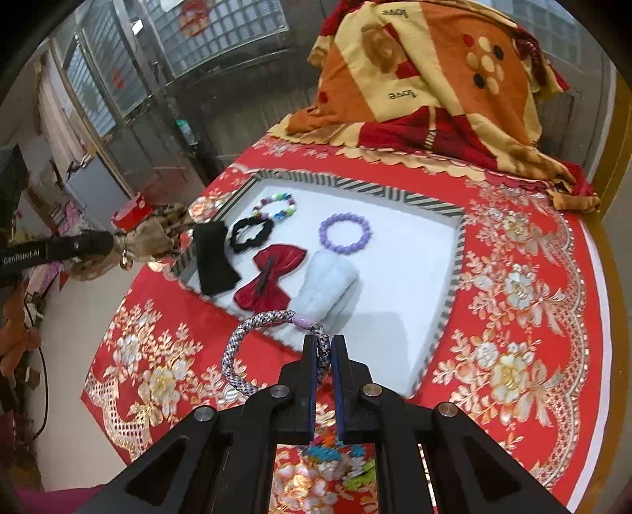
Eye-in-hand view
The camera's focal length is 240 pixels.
<question>Between the black scrunchie seen at (255,241) and the red bow seen at (262,295), which is nearer the lens?</question>
<answer>The red bow.</answer>
<question>open gripper how much for the black scrunchie seen at (255,241)?</question>
<answer>Around 66mm.</answer>
<question>Tell me the distance between the camera and the red floral cloth seen at (518,354).</question>
<answer>Around 184mm.</answer>
